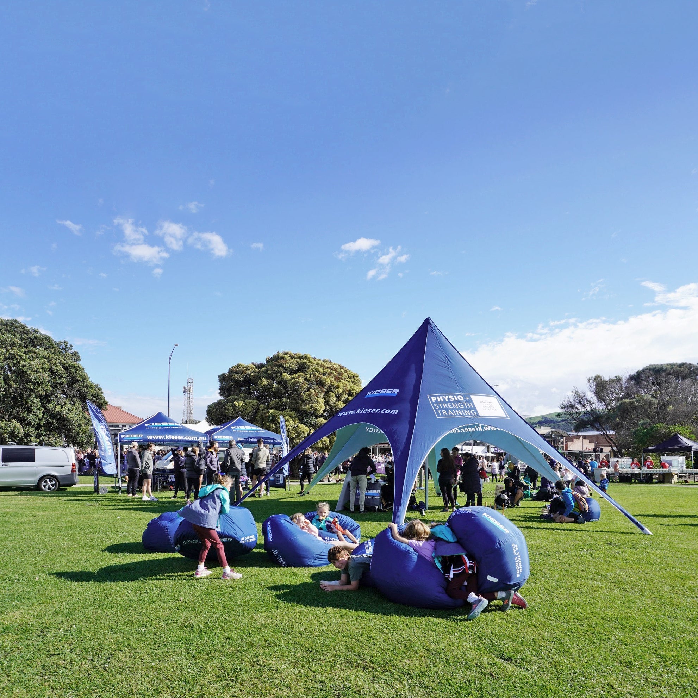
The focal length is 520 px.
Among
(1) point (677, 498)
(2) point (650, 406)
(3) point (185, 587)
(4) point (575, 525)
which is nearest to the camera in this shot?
(3) point (185, 587)

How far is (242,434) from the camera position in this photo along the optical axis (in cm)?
2248

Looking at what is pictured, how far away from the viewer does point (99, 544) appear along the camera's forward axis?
8469 mm

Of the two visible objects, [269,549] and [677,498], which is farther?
[677,498]

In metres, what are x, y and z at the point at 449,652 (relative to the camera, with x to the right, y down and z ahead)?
(0.81, 2.45, 4.16)

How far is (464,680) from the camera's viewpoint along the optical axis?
3.70m

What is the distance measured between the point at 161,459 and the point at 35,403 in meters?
11.0

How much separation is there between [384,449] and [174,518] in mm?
52957

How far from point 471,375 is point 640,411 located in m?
43.3

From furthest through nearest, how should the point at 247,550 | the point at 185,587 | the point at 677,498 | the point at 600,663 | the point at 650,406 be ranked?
the point at 650,406, the point at 677,498, the point at 247,550, the point at 185,587, the point at 600,663

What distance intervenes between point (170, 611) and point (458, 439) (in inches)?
585

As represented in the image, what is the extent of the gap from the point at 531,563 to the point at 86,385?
32806 millimetres

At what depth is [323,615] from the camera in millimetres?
4992

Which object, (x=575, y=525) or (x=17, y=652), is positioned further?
(x=575, y=525)

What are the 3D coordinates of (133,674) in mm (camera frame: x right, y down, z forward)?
(-1563, 2366, 3744)

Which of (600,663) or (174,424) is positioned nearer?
(600,663)

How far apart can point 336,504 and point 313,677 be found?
1161 cm

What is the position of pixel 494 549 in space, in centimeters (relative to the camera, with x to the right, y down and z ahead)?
(141, 195, 501)

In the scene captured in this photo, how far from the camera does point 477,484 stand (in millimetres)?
13062

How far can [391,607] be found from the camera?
5.27 meters

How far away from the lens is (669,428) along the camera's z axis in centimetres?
3800

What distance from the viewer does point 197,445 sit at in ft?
50.5

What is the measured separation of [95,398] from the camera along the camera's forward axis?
34750mm
